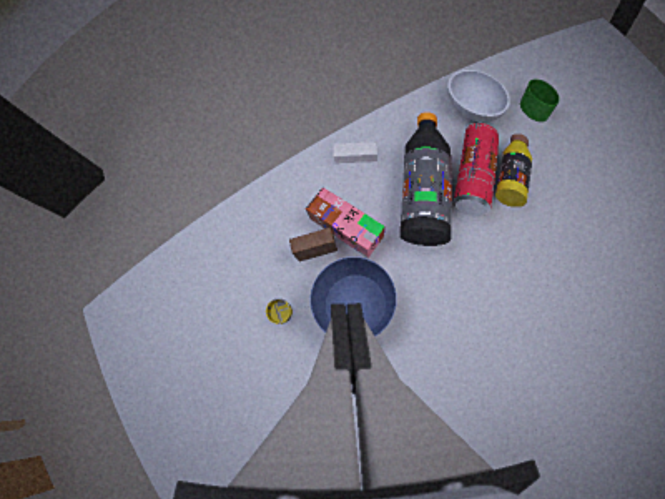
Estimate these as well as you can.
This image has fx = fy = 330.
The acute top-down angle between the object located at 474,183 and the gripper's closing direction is 70°.
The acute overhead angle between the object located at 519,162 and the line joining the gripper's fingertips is 66°.
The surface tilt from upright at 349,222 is 90°.
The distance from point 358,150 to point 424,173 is 11.6 cm.
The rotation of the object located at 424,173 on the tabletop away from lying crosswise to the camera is 82°.
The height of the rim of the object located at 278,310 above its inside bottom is 1.4 cm.
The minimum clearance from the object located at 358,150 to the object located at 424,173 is 4.0 cm.
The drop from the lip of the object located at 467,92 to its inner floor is 4.0 cm.
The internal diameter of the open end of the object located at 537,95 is 5.8 cm.
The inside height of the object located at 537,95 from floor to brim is 4.5 cm.
